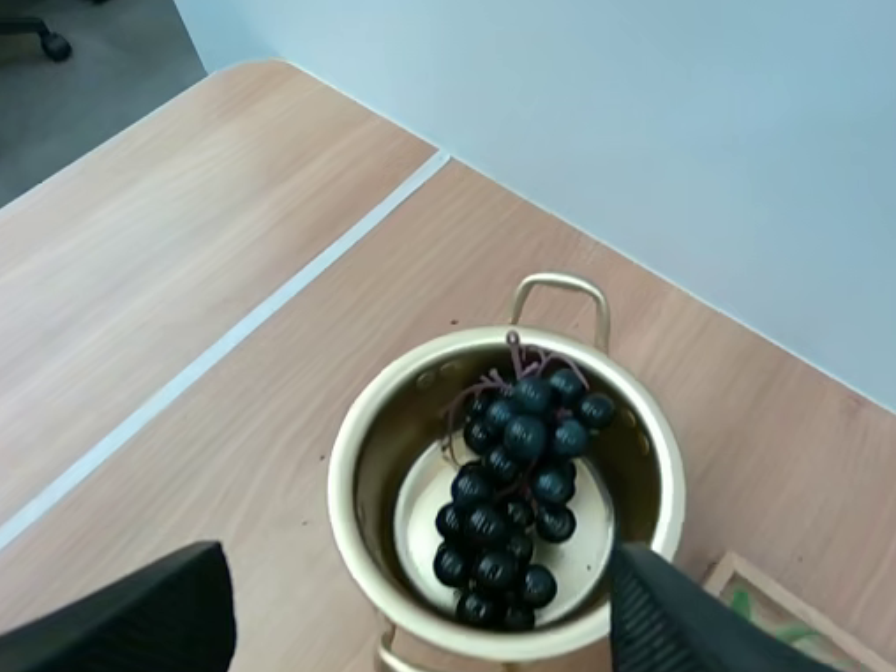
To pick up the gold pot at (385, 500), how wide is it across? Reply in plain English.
The physical width of the gold pot at (385, 500) comes out to 16.3 cm.
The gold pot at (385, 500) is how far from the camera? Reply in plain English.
The gold pot at (385, 500) lies at roughly 36.5 cm from the camera.
